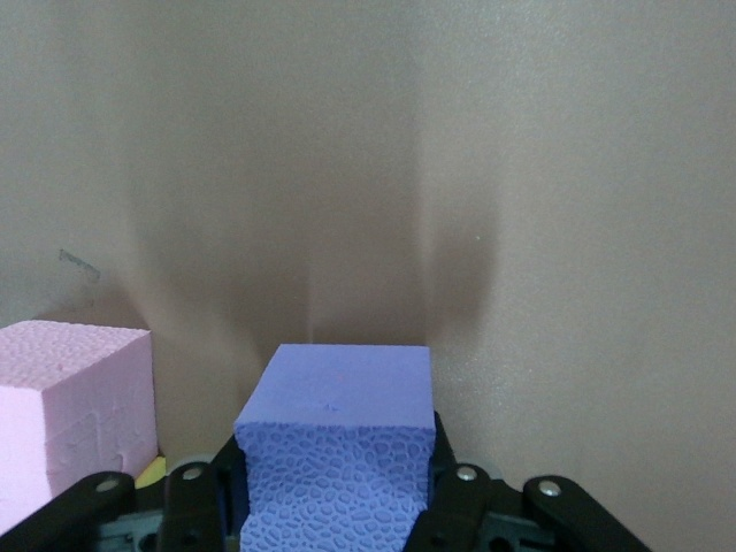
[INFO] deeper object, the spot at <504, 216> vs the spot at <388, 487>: The spot at <504, 216>.
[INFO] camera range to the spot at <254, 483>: 12.7 centimeters.
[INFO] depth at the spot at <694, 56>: 15.4 centimeters.
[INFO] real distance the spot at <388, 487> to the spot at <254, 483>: 3.8 centimeters.
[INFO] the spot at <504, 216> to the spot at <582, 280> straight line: 4.0 centimeters.
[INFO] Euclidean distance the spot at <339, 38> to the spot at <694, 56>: 12.5 centimeters.
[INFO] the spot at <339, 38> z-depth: 16.3 centimeters.
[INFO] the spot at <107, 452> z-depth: 17.1 centimeters.
